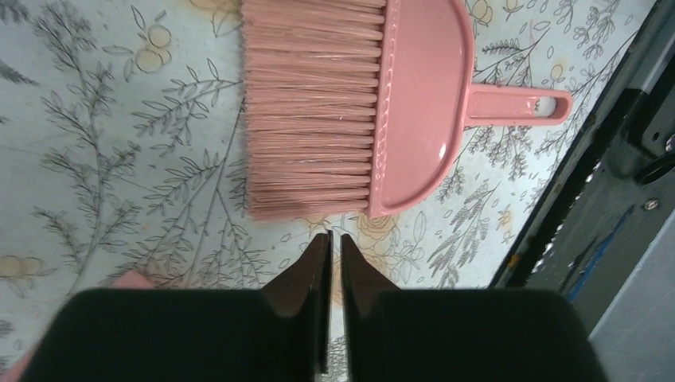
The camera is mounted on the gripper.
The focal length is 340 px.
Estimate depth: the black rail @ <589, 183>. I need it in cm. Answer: 24.8
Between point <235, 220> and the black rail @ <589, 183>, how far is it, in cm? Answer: 24.9
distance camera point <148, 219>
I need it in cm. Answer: 15.6
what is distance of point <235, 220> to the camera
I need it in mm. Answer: 170
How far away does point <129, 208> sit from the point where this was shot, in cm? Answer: 15.2
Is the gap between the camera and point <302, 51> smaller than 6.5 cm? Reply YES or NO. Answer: NO
